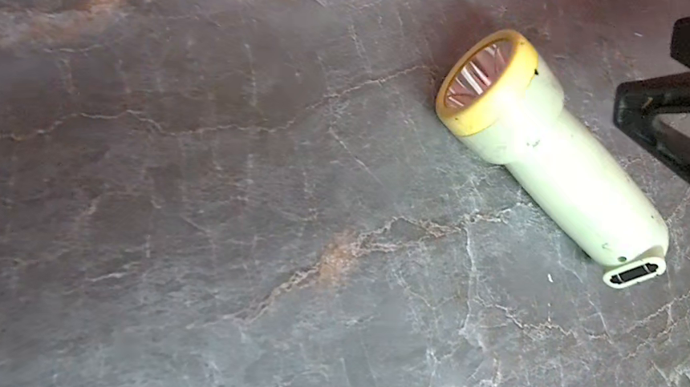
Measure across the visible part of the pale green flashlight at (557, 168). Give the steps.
Real size ≈ 12.3 cm
Endpoints: (464, 55), (647, 278)
Size in the image = √((647 − 464)² + (278 − 55)²) = 288 px
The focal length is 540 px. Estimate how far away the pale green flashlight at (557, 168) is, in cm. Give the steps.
Distance = focal length × real size / size in the image = 540 × 12.3 / 288 = 23.1 cm
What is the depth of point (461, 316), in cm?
21.8
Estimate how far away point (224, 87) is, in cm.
18.7
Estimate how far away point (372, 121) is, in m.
0.216
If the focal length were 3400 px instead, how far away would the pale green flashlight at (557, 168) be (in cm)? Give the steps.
Distance = focal length × real size / size in the image = 3400 × 12.3 / 288 = 145.2 cm
